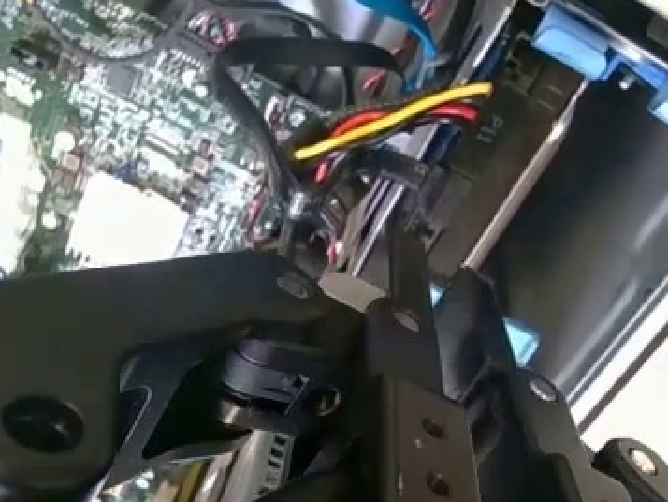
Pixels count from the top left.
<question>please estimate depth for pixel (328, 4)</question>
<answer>It's roughly 310 millimeters from the lens.</answer>
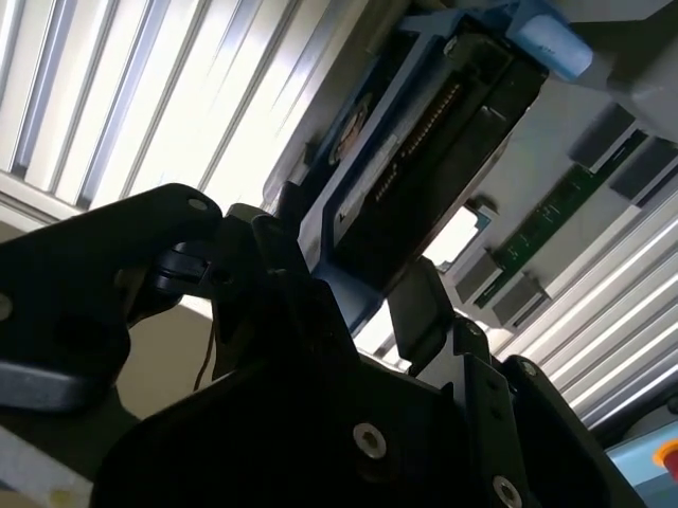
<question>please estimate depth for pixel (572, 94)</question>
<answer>It's roughly 236 millimeters from the lens.</answer>
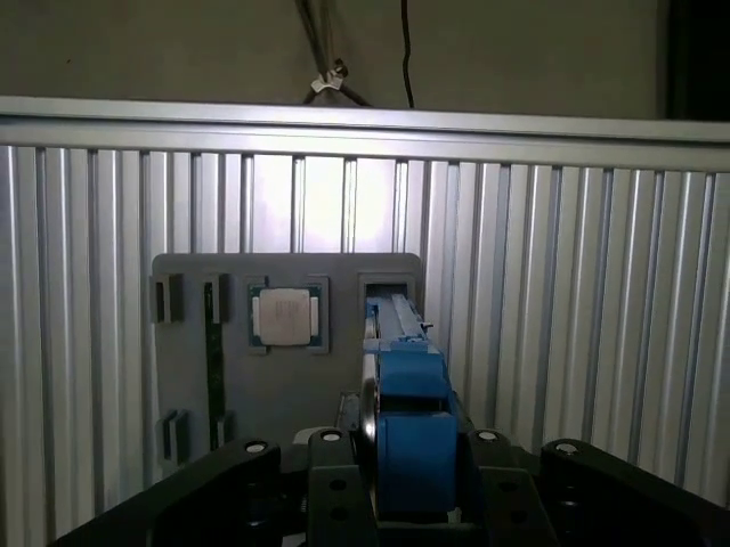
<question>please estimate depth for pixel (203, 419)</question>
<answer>It's roughly 355 millimeters from the lens.</answer>
